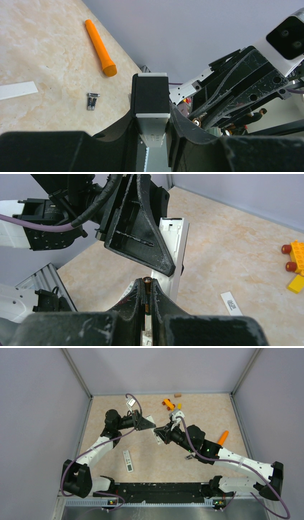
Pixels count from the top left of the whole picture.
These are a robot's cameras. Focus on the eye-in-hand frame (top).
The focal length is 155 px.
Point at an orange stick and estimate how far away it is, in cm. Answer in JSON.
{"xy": [100, 47], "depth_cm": 56.4}
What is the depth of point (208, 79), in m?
0.229
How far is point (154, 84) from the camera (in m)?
0.096
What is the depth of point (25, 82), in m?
0.335
